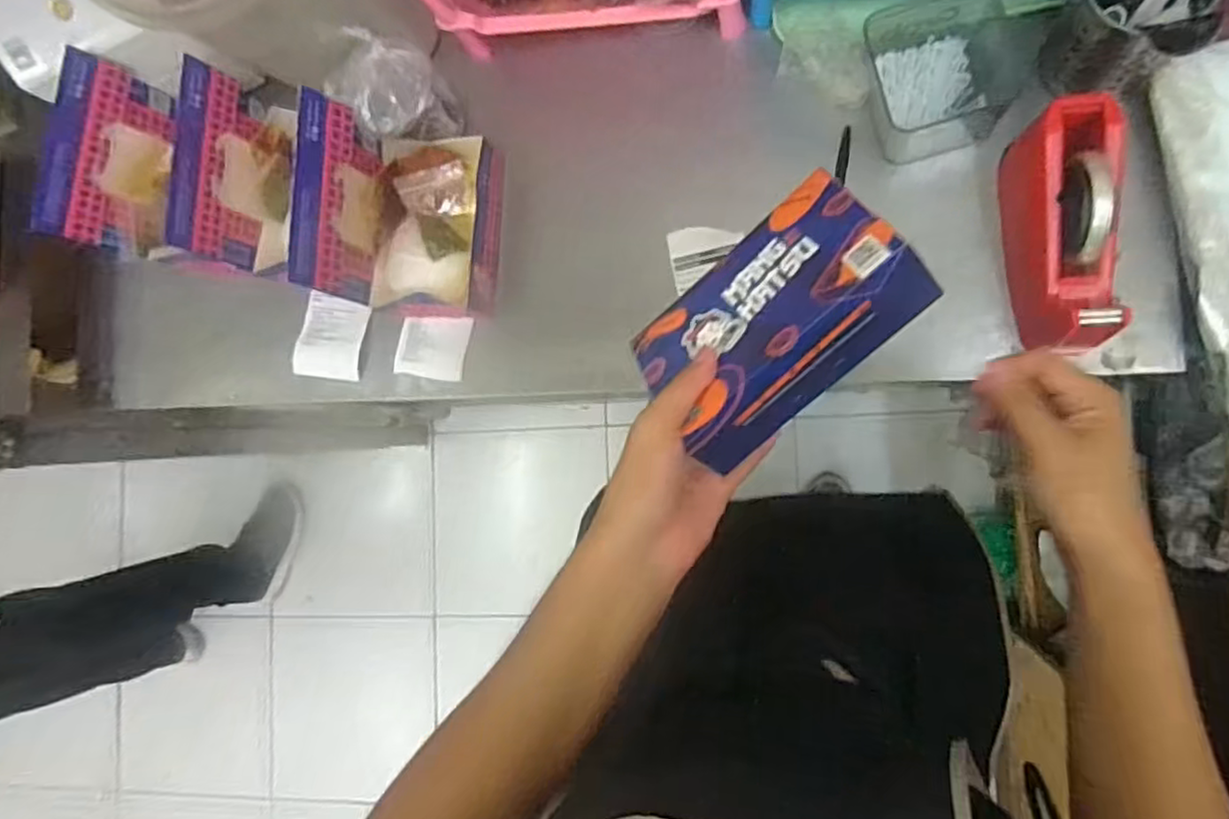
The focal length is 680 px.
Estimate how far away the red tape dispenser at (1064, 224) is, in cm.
58.9
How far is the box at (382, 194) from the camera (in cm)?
65.2
